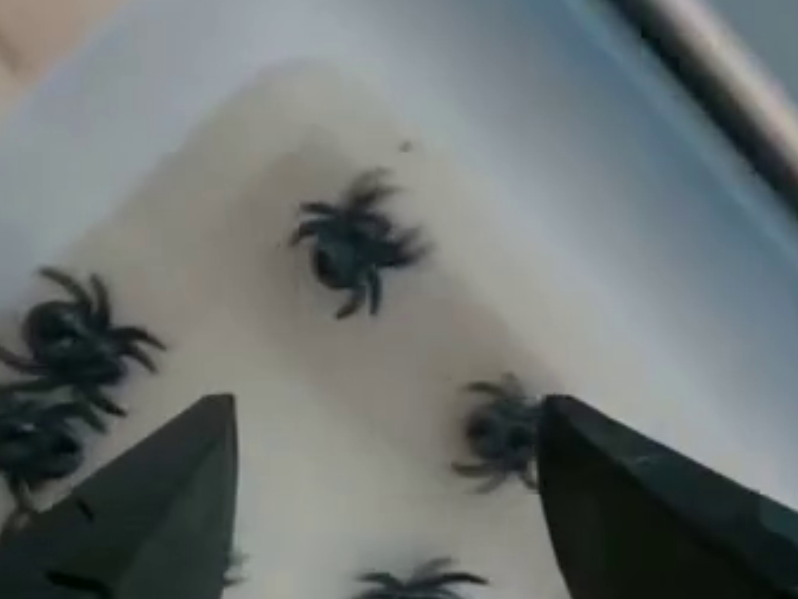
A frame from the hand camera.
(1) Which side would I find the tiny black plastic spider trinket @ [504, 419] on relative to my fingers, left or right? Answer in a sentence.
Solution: Relative to the end effector, the tiny black plastic spider trinket @ [504, 419] falls on the right.
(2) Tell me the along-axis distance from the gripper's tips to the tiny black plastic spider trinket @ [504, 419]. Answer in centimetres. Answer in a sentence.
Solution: To be level with the tiny black plastic spider trinket @ [504, 419], the gripper must still advance 6.2 centimetres.
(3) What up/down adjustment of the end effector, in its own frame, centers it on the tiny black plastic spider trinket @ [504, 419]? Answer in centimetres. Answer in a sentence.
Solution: The up/down offset of the tiny black plastic spider trinket @ [504, 419] from the tool axis, in the gripper's frame, is 3.1 centimetres down.
